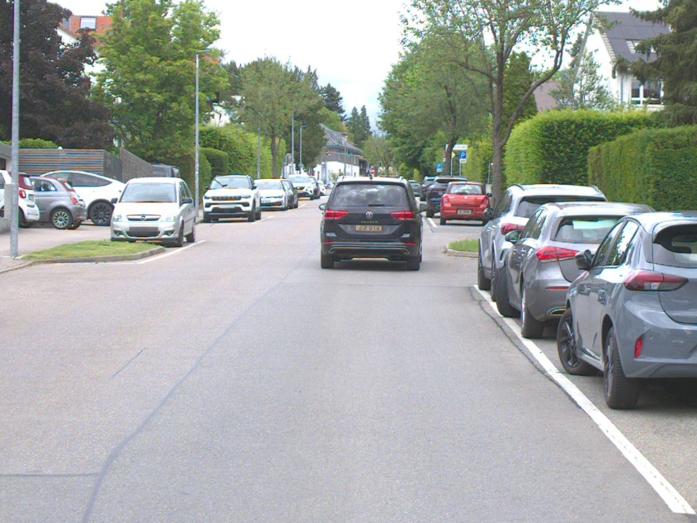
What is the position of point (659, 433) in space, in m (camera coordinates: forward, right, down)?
(12.56, 2.09, 1.15)

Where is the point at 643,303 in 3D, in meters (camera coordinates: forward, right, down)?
(13.26, 2.10, 0.30)

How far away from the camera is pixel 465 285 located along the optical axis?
28.3m

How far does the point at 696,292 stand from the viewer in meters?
13.1

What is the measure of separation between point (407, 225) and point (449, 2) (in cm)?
1022

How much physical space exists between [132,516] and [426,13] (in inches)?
1269

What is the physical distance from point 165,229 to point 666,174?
12776 mm

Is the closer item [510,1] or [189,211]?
[510,1]

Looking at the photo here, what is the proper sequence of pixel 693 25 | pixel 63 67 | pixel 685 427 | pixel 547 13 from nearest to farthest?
pixel 685 427 → pixel 547 13 → pixel 693 25 → pixel 63 67

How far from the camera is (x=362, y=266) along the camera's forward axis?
1273 inches

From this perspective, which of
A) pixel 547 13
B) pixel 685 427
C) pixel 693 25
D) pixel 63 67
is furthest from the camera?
pixel 63 67

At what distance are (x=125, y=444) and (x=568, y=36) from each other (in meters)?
27.5

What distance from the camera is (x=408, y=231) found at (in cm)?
3205

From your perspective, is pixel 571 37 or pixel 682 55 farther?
pixel 682 55

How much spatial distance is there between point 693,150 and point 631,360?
22.6 meters

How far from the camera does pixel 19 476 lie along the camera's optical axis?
33.5ft

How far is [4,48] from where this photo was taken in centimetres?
7773

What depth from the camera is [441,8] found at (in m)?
40.9

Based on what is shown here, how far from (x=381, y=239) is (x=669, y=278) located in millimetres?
18782

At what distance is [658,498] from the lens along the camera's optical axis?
9.80 meters

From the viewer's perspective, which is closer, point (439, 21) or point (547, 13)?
point (547, 13)

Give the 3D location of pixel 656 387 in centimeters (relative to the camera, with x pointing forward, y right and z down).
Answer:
(1335, 221, 90)

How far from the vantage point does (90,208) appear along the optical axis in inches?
2093
